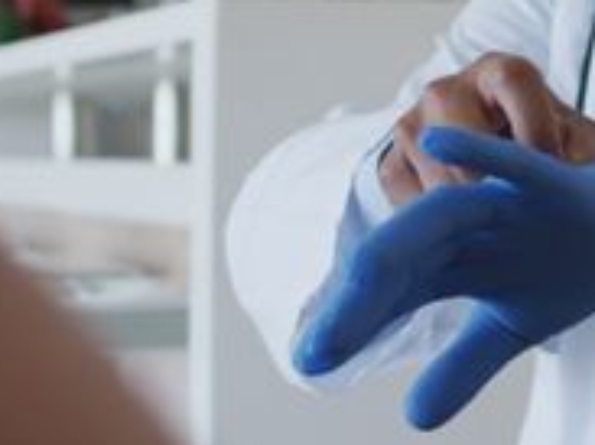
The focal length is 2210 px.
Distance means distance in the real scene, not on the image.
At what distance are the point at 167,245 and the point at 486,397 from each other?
1276 millimetres

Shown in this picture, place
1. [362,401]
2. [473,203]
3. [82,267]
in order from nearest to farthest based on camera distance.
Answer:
[473,203]
[362,401]
[82,267]

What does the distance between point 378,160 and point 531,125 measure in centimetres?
14

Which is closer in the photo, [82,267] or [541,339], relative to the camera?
[541,339]

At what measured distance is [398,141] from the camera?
1.17m

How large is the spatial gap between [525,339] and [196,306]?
945 mm

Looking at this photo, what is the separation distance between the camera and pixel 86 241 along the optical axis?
3.74 m

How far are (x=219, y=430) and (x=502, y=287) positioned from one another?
96 centimetres

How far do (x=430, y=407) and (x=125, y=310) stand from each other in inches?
52.9

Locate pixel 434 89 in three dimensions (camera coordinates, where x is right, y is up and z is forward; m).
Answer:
(0.07, 0.07, 1.15)

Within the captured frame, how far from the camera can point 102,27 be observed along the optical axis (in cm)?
245

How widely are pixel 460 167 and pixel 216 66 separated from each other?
1.00 meters

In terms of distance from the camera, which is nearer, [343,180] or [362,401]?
[343,180]

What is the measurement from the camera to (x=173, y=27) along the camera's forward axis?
6.93 ft

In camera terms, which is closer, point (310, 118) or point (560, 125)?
point (560, 125)

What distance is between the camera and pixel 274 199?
135 cm

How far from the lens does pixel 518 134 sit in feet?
3.63

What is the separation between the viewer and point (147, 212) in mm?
2468

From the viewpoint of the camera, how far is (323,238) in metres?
1.28

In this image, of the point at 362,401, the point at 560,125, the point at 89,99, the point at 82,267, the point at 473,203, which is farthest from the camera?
the point at 89,99

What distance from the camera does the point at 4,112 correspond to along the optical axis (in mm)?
4454

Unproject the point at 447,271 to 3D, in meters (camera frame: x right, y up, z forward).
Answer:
(0.07, -0.02, 0.97)

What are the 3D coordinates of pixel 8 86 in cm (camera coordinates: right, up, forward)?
(-45, 21, 355)
